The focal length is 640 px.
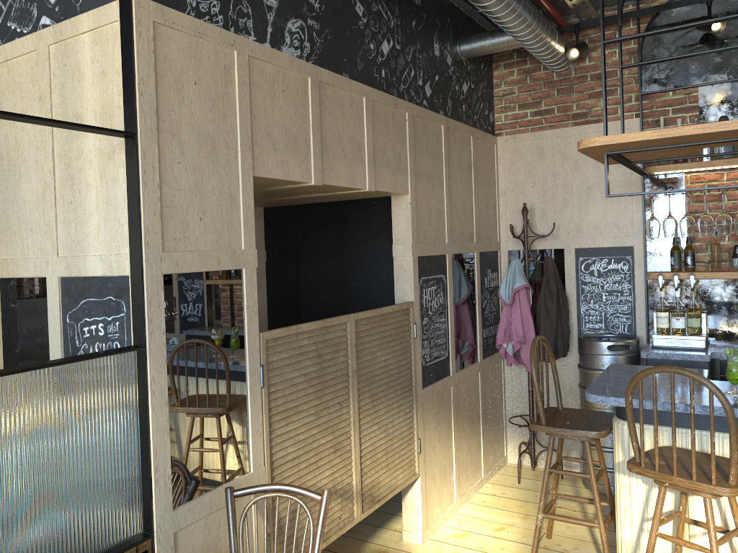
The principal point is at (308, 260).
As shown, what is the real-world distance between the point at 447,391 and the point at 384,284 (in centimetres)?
110

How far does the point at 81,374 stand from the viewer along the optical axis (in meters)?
1.84

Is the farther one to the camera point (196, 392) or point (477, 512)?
point (477, 512)

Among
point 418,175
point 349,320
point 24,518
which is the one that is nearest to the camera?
point 24,518

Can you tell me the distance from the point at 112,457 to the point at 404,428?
195 centimetres

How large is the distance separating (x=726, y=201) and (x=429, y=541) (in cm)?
286

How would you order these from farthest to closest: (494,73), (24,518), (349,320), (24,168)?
(494,73), (349,320), (24,168), (24,518)

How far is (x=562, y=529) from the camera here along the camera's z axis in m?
3.74

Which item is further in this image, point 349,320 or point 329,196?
point 329,196

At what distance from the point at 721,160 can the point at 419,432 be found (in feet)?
8.39

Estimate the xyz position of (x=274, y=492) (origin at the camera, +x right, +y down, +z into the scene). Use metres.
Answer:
(-0.11, 0.79, 2.15)

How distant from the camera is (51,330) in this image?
7.46ft

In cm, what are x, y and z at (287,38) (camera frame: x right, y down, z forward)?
(-9, -93, 267)

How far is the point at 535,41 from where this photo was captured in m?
3.91

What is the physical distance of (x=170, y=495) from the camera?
2049 mm

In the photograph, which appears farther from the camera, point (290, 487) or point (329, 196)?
point (329, 196)

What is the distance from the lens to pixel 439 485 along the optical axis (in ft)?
12.7

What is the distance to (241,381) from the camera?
236cm

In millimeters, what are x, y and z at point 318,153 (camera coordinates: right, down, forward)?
(41, -472, 2812)

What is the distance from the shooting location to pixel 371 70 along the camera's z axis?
328 centimetres

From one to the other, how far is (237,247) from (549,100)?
328 centimetres

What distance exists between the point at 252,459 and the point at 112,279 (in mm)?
869

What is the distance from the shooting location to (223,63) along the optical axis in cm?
232
